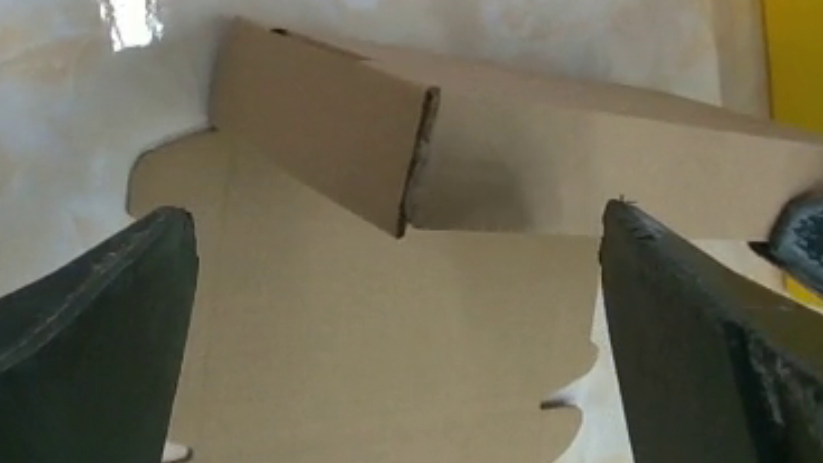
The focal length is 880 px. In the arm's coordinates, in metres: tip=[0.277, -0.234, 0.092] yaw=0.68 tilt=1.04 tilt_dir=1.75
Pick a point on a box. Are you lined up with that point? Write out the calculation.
Box: at (394, 204)
Going straight down, the gripper lands at: (394, 227)
Error right in the picture ≈ -0.002 m
Error up in the picture ≈ 0.004 m
Picture right, in the arm's axes = (cos(yaw), sin(yaw)) = (cos(0.68), sin(0.68)) = (0.778, 0.629)
Picture up, in the arm's axes = (-sin(yaw), cos(yaw)) = (-0.629, 0.778)
Move = error right × picture right + error up × picture up = -0.002 × (0.778, 0.629) + 0.004 × (-0.629, 0.778) = (-0.004, 0.002) m
New position = tip + move = (0.277, -0.234) + (-0.004, 0.002) = (0.273, -0.232) m
Length of the move = √((-0.004)² + 0.002²) = 0.004 m
Lined up (within 0.02 m)? 0.004 < 0.02, so yes
